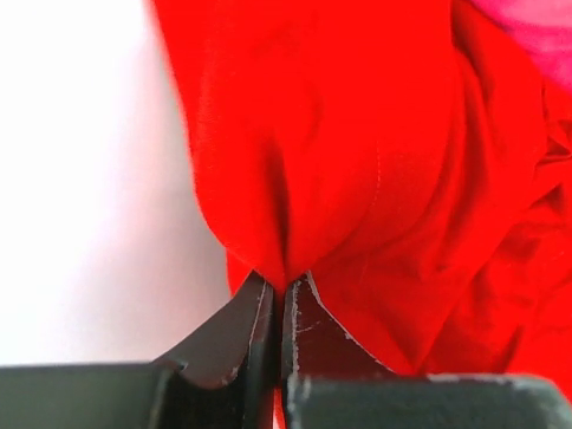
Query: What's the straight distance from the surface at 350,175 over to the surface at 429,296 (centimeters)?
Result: 5.9 centimeters.
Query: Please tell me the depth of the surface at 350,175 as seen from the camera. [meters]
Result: 0.141 meters.
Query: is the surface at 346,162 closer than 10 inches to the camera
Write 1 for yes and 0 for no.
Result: 1
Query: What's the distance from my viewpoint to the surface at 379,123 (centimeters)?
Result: 14.3 centimeters.
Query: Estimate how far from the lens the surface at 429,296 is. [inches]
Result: 6.6 inches.
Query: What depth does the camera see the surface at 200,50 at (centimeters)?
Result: 15.6 centimeters.
